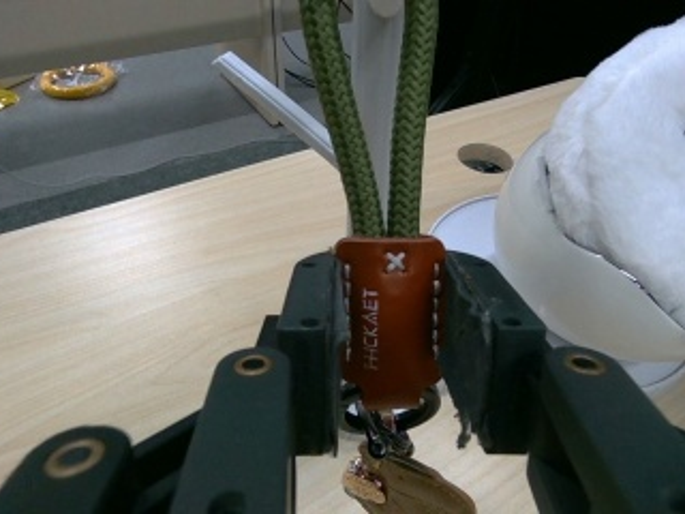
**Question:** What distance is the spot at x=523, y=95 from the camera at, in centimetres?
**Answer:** 50.5 centimetres.

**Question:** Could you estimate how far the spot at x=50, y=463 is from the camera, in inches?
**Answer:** 2.2 inches.

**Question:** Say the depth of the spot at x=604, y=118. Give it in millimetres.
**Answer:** 182 millimetres.

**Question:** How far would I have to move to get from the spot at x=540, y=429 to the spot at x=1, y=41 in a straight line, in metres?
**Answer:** 1.460 metres.

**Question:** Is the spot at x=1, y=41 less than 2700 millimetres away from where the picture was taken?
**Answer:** Yes.

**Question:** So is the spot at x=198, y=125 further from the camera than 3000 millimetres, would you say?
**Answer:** No.

